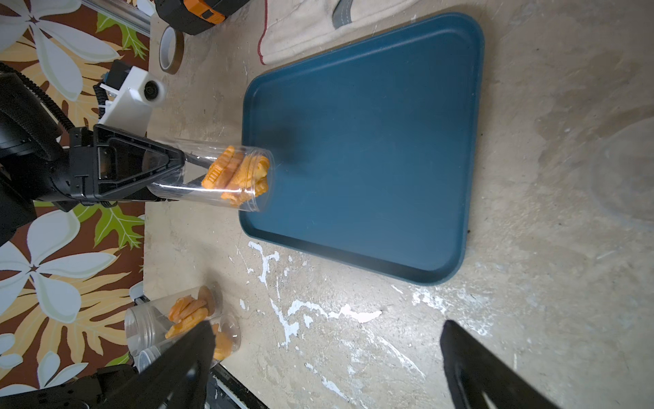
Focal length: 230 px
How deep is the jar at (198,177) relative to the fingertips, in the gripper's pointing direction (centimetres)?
15.2 cm
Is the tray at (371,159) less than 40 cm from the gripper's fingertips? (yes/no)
Yes
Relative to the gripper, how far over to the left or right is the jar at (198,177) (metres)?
Left 0.128 m
